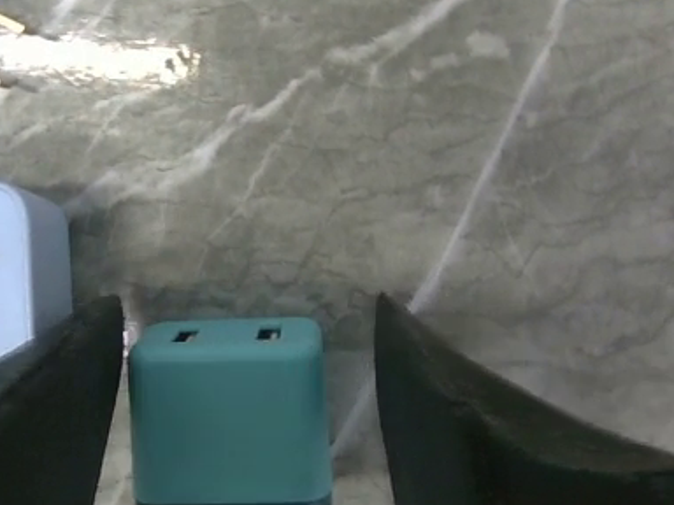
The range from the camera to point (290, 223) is 15.6 cm.
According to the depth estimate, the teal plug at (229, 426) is 13.5 cm from the camera.
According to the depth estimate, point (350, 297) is 16.0 cm from the camera.
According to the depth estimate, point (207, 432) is 13.5 cm from the camera.
